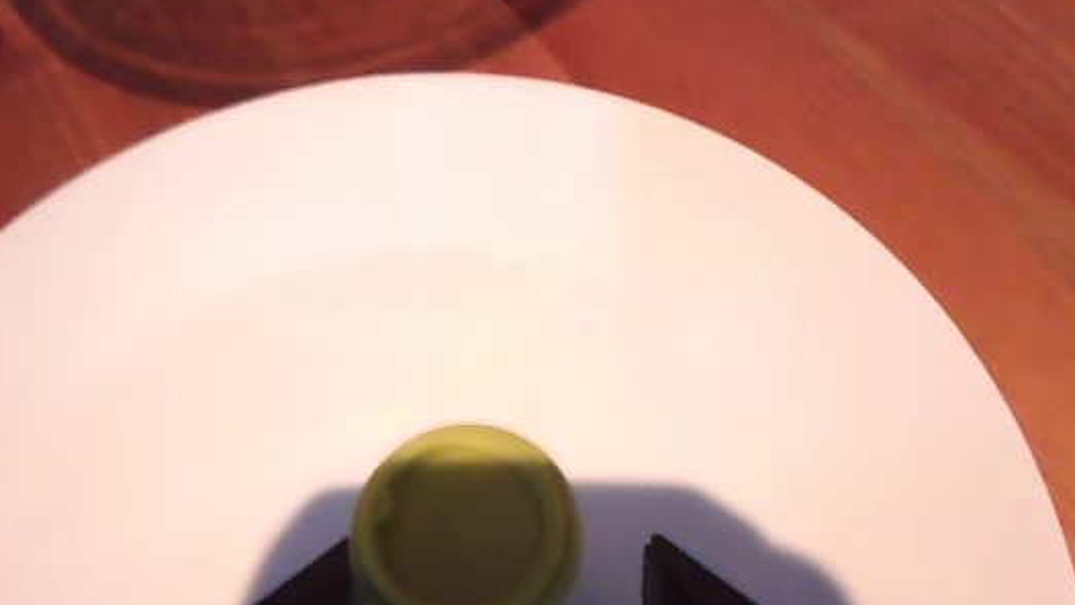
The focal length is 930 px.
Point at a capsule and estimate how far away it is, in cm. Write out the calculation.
Pixel: (466, 536)
Endpoints: (350, 538), (581, 538)
Size in pixels = 581 − 350 = 231 px
Actual size ≈ 3.0 cm
Depth = focal length × actual size ÷ size in pixels = 930 × 3.0 ÷ 231 = 12.1 cm
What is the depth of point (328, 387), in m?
0.17
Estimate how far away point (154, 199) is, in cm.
18.1
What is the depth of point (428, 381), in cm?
16.9
